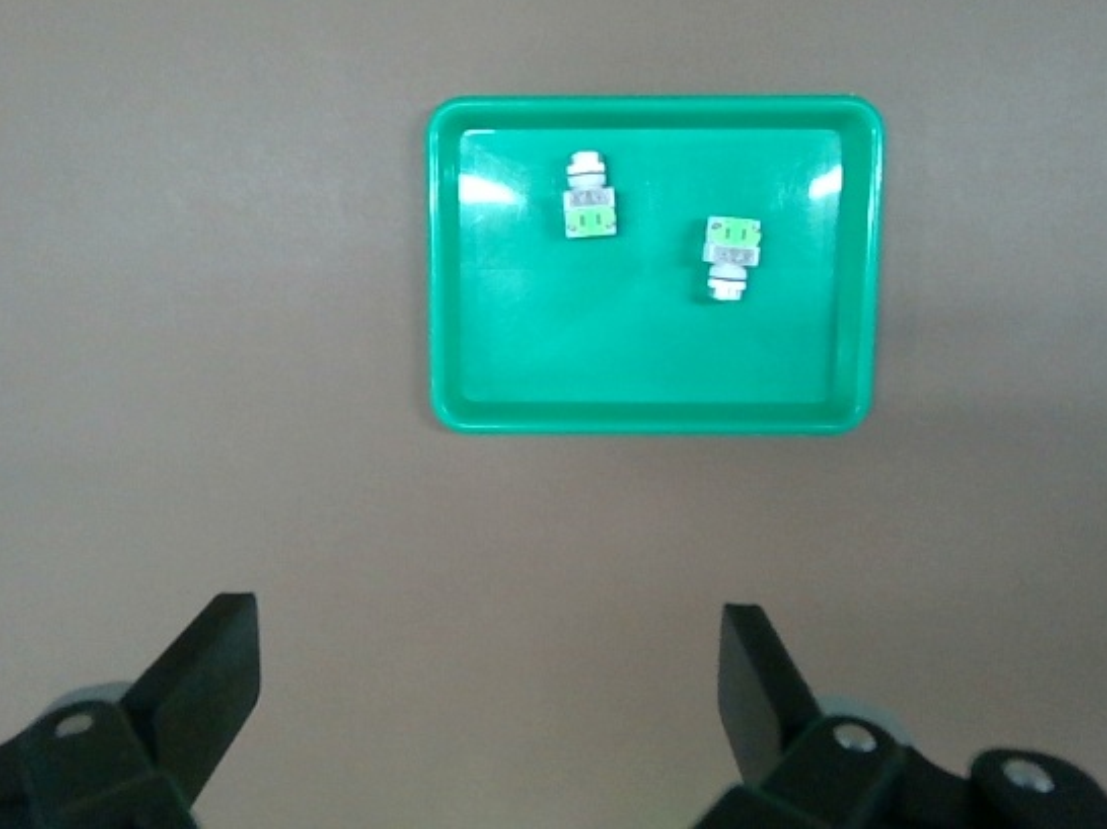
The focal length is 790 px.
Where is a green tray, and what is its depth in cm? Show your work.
Position in the image: (562, 333)
Edge pixels: (430, 264), (876, 264)
Span in the image = 876 - 430 = 446 px
Actual span ≈ 33.7 cm
Depth = focal length · actual span / span in the image = 790 · 33.7 / 446 = 59.7 cm
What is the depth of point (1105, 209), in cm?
60.0
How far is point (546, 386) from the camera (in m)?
0.63
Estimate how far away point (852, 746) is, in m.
0.10
